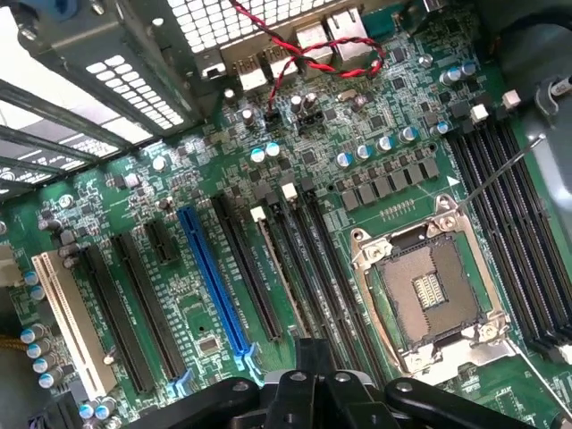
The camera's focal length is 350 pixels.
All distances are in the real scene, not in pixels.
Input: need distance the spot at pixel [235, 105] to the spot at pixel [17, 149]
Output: roughly 110 mm
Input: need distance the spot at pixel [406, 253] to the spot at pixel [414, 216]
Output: roughly 23 mm
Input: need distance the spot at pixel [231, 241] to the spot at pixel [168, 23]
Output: roughly 109 mm
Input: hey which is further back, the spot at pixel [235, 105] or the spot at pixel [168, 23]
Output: the spot at pixel [235, 105]
